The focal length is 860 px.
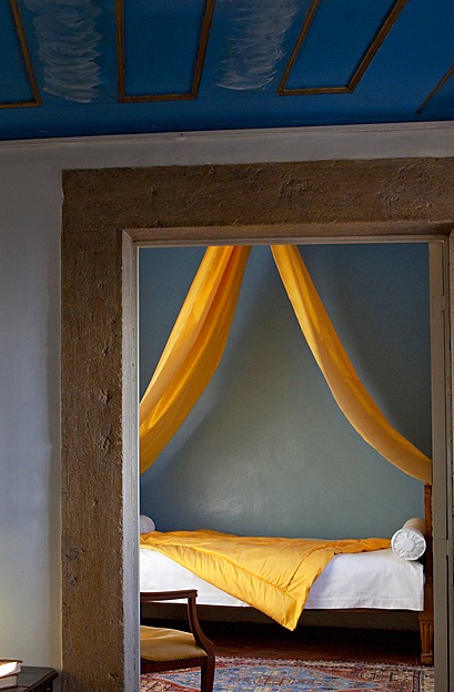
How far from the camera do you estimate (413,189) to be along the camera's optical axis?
275 centimetres

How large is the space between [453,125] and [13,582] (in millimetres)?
2014

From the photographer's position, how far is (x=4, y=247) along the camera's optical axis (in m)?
2.85

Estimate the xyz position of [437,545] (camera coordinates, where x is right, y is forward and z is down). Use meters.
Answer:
(0.69, 2.83, 0.65)

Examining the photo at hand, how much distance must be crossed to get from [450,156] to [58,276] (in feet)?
4.25

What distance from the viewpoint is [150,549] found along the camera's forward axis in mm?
6110

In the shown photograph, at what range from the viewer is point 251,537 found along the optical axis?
717 centimetres

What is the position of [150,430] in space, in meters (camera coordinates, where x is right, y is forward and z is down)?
(-0.58, 6.52, 0.65)

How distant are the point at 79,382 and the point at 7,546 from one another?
588 millimetres

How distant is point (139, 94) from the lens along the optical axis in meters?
2.60

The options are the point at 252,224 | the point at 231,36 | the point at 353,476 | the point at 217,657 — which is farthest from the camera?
the point at 353,476

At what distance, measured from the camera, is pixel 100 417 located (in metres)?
2.73

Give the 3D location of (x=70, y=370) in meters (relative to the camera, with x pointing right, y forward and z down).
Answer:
(-0.51, 2.76, 0.08)

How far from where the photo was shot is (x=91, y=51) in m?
2.39

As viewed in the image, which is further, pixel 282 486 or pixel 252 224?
pixel 282 486

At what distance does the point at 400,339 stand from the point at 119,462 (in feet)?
16.7

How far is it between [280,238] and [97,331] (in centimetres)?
67

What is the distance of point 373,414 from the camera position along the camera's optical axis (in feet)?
21.6

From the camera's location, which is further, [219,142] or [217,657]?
[217,657]

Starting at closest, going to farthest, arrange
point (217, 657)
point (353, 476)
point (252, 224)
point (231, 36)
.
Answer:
point (231, 36) → point (252, 224) → point (217, 657) → point (353, 476)

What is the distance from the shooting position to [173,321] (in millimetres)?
7774

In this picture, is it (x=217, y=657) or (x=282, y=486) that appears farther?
(x=282, y=486)

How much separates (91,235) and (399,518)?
513 centimetres
